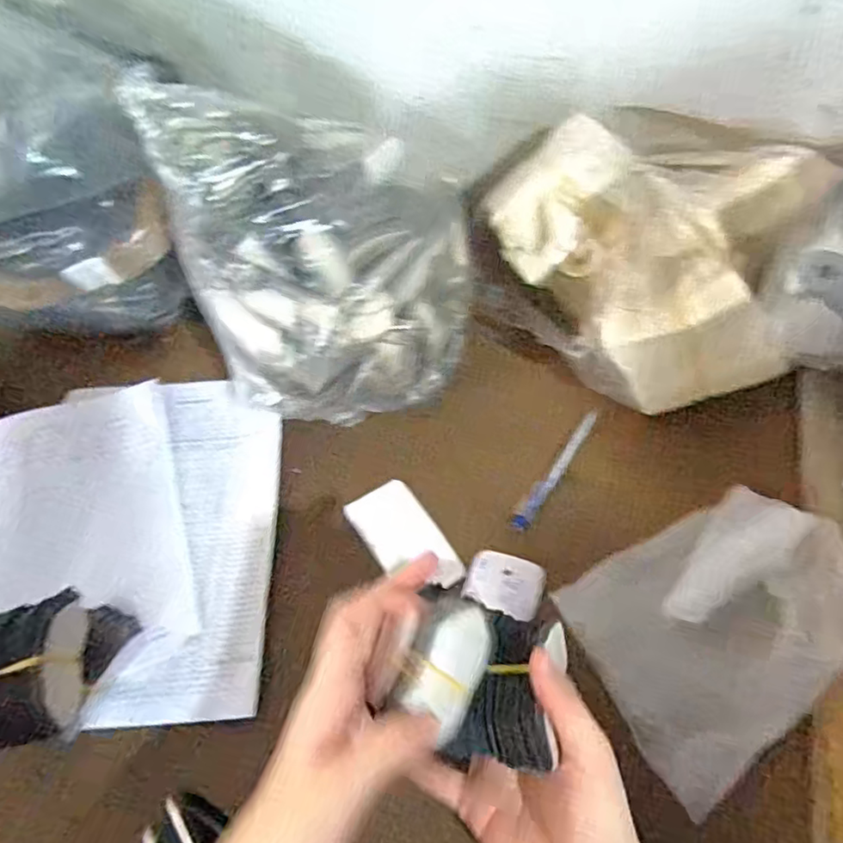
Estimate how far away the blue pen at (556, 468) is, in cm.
51.9
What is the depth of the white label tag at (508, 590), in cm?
46.1
